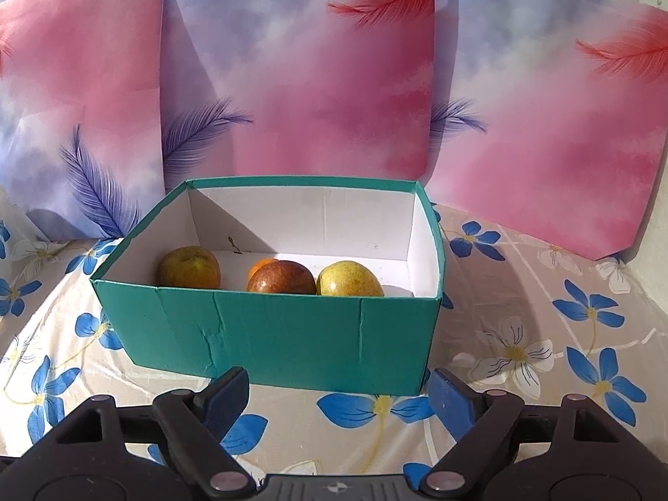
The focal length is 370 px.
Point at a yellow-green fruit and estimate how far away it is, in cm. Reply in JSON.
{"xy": [344, 276], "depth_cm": 34.3}
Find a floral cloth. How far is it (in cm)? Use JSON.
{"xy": [544, 323], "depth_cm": 36.3}
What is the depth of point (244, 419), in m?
0.285
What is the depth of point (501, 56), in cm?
40.9
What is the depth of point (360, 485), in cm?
5.6
